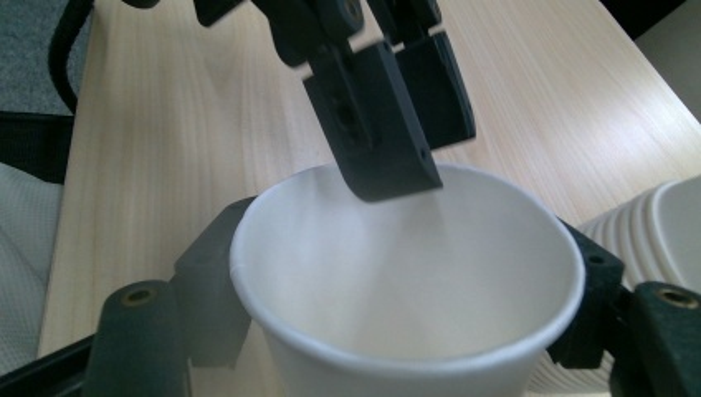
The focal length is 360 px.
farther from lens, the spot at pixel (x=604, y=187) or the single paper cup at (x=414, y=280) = the spot at pixel (x=604, y=187)
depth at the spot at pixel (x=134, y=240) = 6.5 inches
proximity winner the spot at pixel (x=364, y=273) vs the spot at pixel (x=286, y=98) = the spot at pixel (x=364, y=273)
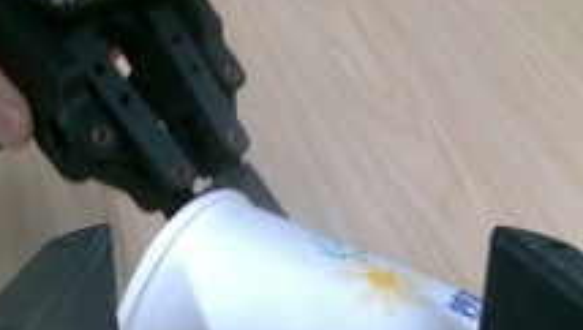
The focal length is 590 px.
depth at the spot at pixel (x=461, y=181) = 12.4 inches
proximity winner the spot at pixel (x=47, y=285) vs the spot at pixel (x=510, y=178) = the spot at pixel (x=47, y=285)
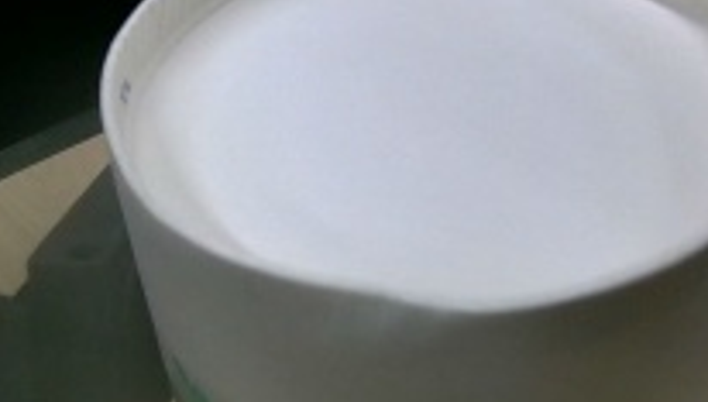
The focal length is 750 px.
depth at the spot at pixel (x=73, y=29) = 31.0 inches
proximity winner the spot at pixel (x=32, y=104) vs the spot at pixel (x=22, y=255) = the spot at pixel (x=22, y=255)
